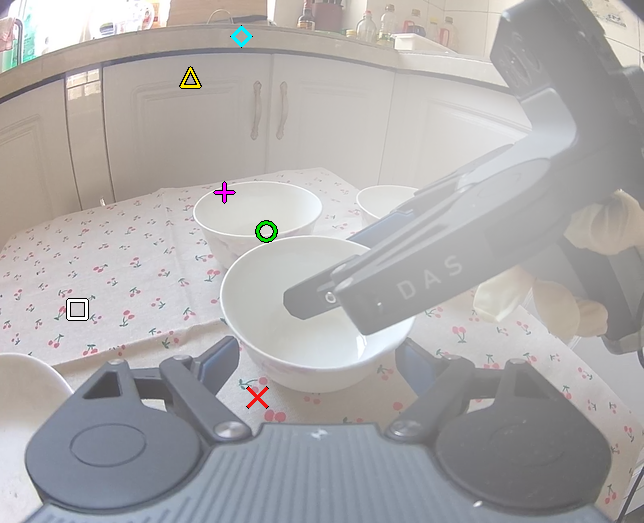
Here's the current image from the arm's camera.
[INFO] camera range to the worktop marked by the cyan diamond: 17.7 in
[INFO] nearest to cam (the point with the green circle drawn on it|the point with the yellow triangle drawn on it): the point with the green circle drawn on it
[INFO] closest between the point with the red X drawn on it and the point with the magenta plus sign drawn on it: the point with the red X drawn on it
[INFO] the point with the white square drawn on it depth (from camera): 7.7 in
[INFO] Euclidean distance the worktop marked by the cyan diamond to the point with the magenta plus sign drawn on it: 17.1 in
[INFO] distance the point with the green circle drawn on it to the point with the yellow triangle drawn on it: 18.3 in
